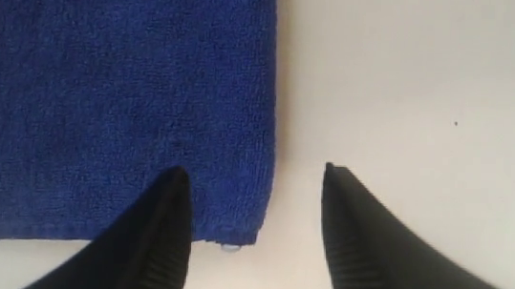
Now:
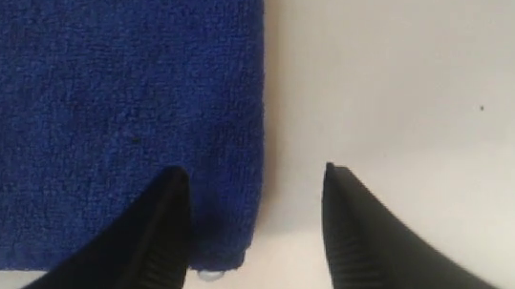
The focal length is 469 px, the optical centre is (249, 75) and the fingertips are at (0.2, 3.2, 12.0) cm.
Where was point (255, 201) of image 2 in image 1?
[267, 192]
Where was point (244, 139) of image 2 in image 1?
[259, 144]
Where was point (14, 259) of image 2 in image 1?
[86, 232]
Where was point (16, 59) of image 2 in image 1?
[93, 82]
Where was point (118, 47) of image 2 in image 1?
[166, 73]
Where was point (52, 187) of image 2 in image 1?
[116, 178]
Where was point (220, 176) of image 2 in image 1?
[241, 173]
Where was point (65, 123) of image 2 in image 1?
[127, 130]
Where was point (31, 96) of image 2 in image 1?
[102, 110]
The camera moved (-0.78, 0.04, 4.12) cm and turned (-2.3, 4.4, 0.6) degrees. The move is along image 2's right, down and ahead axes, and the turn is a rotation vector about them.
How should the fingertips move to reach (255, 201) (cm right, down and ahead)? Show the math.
Same point in image 1: (267, 192)
Lens distortion: small
Without the rotation = (267, 192) rotated by (2.3, -4.4, -0.6) degrees = (232, 172)
Parallax in y = 172 - 201 = -29 px
Pixels from centre = 172 - 75 = 97 px
Depth = (focal length · move down - pixels from centre · move ahead) / parallax = (469 · 0.04 - 97 · 4.12) / (-29) = (18.76 - 399.64) / (-29) = -380.88 / (-29) = 13.1 cm
Right of the camera = (x - centre x) · depth / focal length = (255 - 249) · 13.1 / 469 = 0.2 cm
Down from the camera = (y - centre y) · depth / focal length = (201 - 75) · 13.1 / 469 = 3.5 cm
Offset = (right, down, depth) - fingertips = (0.2, 3.5, 13.1) - (0.2, 3.2, 12.0) = (0.0, 0.3, 1.1) cm
Between the fingers? maybe
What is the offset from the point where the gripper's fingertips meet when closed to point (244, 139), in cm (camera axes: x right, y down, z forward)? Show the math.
Same point in image 1: (259, 144)
Lens distortion: small
Without the rotation = (259, 144) rotated by (2.3, -4.4, -0.6) degrees = (224, 125)
Parallax in x = 224 - 244 = -20 px
Pixels from centre = 224 - 249 = -25 px
Depth = (focal length · move right - pixels from centre · move ahead) / parallax = (469 · (-0.78) - (-25) · 4.12) / (-20) = (-365.82 - (-103)) / (-20) = -262.82 / (-20) = 13.1 cm
Right of the camera = (x - centre x) · depth / focal length = (244 - 249) · 13.1 / 469 = -0.1 cm
Down from the camera = (y - centre y) · depth / focal length = (139 - 75) · 13.1 / 469 = 1.8 cm
Offset = (right, down, depth) - fingertips = (-0.1, 1.8, 13.1) - (0.2, 3.2, 12.0) = (-0.3, -1.4, 1.1) cm
Between the fingers? no
